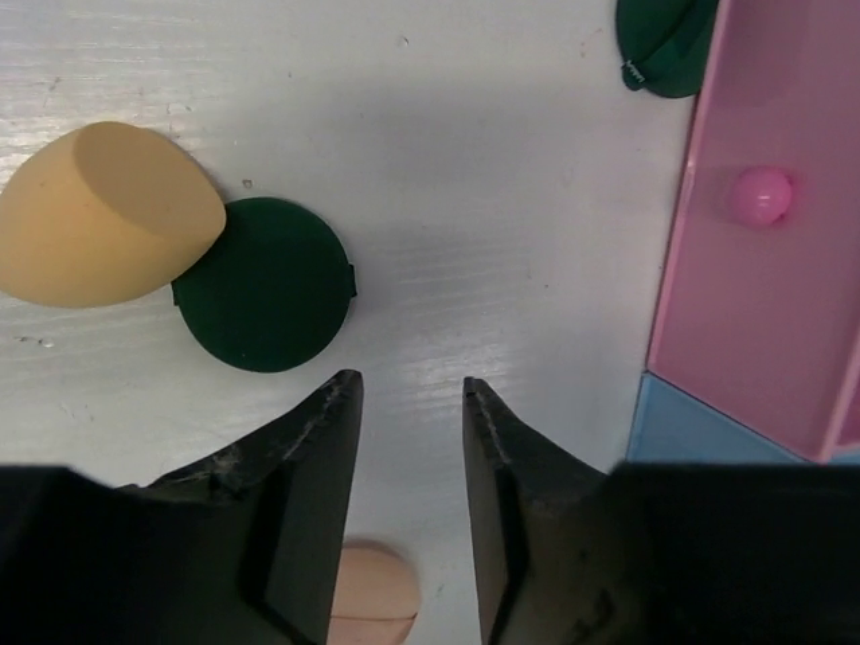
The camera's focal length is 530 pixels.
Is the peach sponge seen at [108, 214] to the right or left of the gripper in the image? Left.
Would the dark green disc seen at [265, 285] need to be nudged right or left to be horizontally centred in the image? Right.
